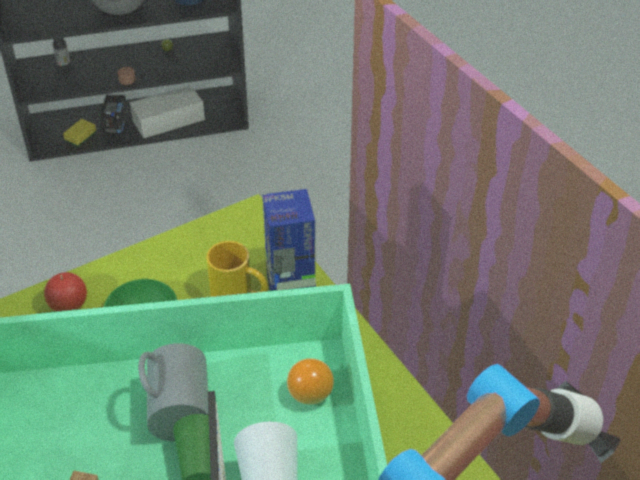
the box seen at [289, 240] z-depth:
1.62 meters
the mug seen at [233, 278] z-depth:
1.68 meters
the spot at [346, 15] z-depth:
4.02 meters
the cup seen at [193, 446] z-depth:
1.46 meters
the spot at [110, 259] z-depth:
1.81 meters
